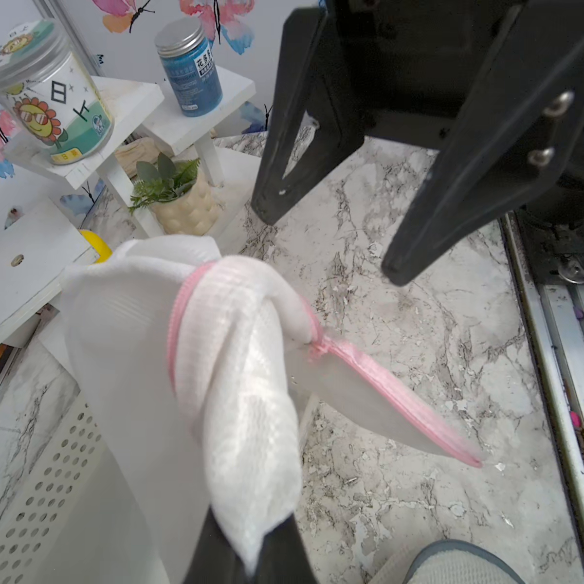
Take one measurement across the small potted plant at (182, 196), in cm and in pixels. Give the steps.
Real size ≈ 12.8 cm
Opposite edges: (133, 188), (214, 201)
Apparent size = √((214 − 133)² + (201 − 188)²) = 82 px
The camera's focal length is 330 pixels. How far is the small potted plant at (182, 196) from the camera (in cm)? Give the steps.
Depth = focal length × real size ÷ apparent size = 330 × 12.8 ÷ 82 = 51.5 cm
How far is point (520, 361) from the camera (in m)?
0.357
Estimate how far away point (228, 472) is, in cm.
6.5
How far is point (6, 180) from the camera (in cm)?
55.7
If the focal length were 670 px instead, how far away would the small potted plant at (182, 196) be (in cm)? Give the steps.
Depth = focal length × real size ÷ apparent size = 670 × 12.8 ÷ 82 = 104.6 cm
